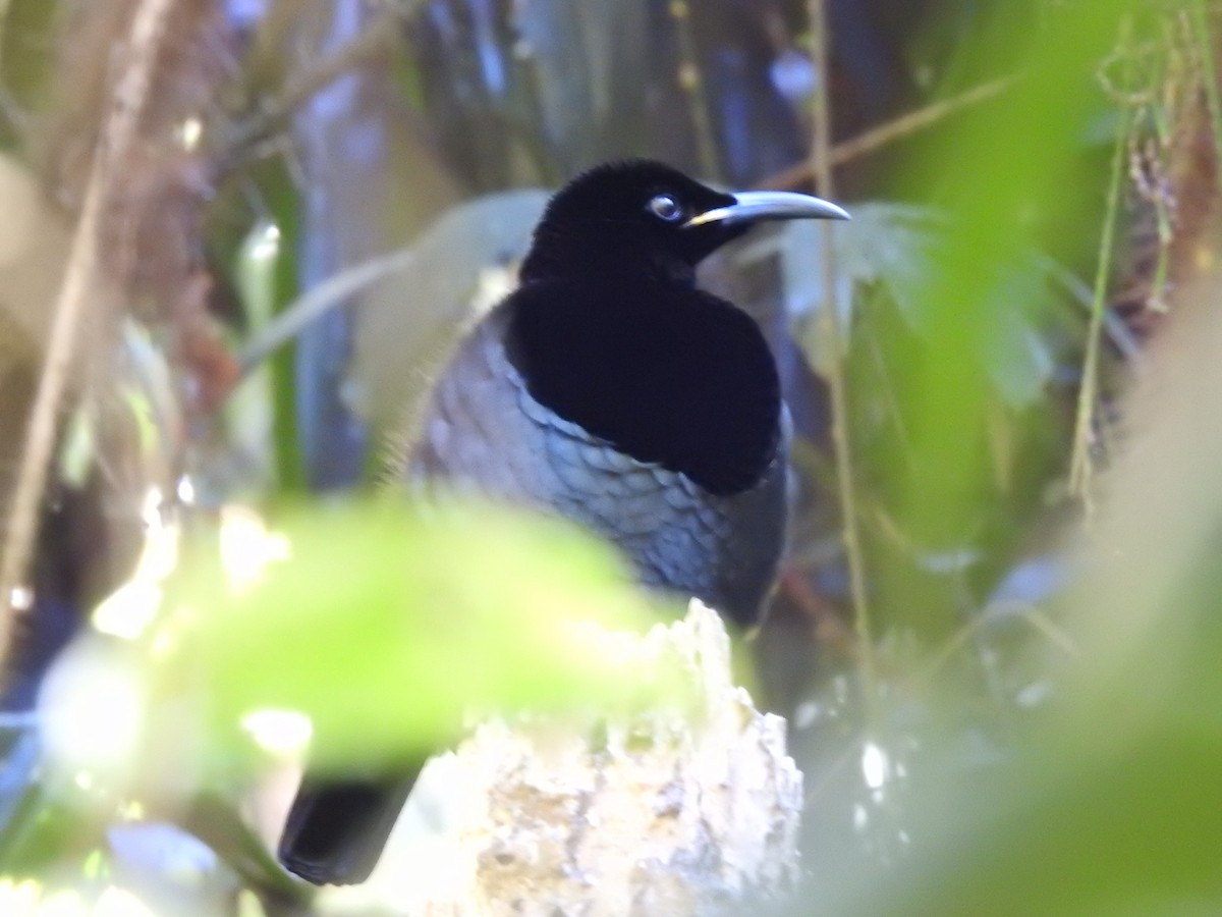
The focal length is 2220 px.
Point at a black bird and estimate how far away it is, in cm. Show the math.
Location: (603, 426)
Edges: (353, 880), (729, 196)
Size in the image = √((729 − 353)² + (880 − 196)²) = 781 px
Real size ≈ 20.5 cm
Depth = focal length × real size ÷ size in the image = 2220 × 20.5 ÷ 781 = 58.3 cm
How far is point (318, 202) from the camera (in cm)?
77.0
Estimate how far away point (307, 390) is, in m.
0.743
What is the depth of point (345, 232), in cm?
76.6
